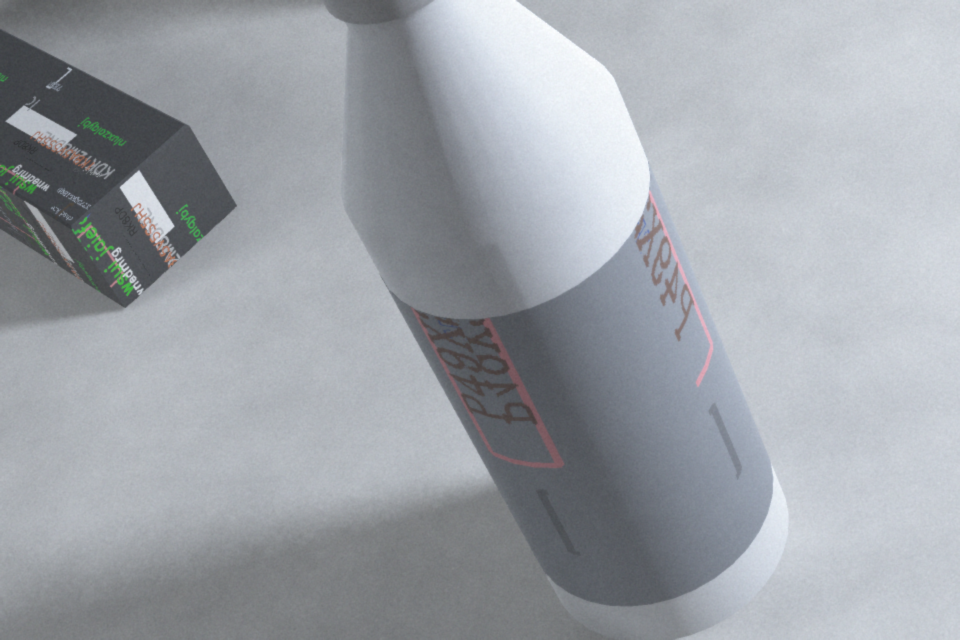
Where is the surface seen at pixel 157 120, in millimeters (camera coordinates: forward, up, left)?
(663, 61, 98)

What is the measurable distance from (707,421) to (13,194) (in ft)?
0.91

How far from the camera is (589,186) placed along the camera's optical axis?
423mm

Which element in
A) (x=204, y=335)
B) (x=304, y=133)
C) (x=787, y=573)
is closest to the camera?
(x=787, y=573)

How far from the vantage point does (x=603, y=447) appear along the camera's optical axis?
1.520 feet

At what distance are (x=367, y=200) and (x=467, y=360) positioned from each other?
4.2 centimetres

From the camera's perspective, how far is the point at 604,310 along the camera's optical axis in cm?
44.0

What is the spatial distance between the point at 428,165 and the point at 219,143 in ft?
0.99

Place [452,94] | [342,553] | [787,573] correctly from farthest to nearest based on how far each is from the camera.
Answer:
[342,553], [787,573], [452,94]

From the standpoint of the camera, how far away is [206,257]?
0.67 metres

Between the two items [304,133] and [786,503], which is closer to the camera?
[786,503]

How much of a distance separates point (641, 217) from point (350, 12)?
0.252 ft

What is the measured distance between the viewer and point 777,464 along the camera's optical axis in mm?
536

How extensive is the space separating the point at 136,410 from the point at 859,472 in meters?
0.22

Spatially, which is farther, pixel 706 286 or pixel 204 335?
pixel 204 335

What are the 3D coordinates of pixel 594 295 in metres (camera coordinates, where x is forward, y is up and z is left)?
(0.436, 0.005, -0.023)

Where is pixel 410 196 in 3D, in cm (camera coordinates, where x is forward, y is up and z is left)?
(42.1, 2.4, 1.3)

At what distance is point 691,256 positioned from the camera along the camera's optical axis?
1.955ft

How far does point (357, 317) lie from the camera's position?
627 mm

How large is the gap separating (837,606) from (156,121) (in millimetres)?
273

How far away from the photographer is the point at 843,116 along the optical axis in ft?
2.01

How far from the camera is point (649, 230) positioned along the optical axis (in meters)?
0.44

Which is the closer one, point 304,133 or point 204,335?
point 204,335
